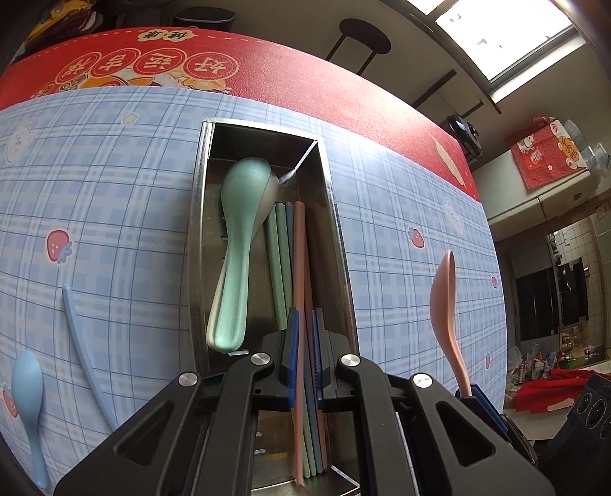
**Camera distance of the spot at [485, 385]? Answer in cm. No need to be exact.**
26

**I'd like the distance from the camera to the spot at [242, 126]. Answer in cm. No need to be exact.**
15

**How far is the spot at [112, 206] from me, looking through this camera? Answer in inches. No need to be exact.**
5

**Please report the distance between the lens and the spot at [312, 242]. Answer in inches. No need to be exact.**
7

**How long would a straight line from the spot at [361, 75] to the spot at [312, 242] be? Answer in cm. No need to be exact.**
119

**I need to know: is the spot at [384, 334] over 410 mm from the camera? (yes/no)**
no

